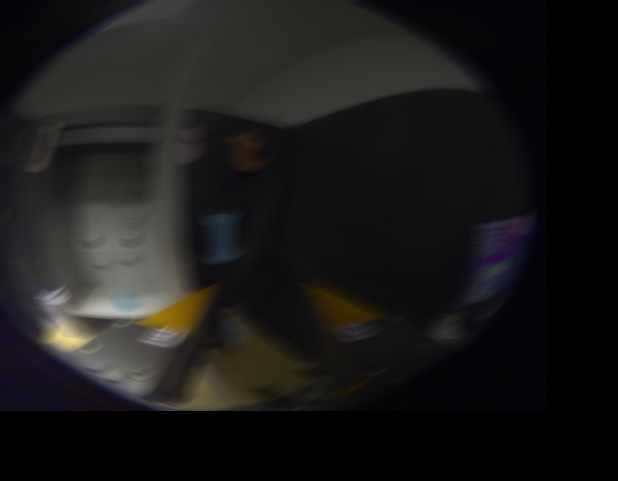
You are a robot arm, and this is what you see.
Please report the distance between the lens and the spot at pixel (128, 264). about 0.555 meters
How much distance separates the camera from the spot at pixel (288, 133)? about 1.323 meters
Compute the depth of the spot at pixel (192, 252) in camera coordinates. about 0.966 meters
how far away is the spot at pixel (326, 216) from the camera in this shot about 1.064 meters
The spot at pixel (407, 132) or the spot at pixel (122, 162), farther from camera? the spot at pixel (407, 132)
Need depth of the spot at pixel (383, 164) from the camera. about 0.829 meters
